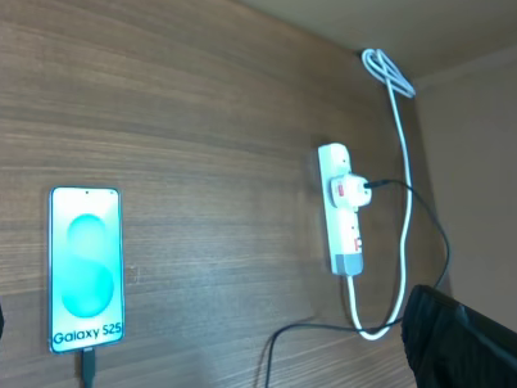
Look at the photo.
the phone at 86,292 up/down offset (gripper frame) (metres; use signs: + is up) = -0.205
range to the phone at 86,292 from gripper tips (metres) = 0.318
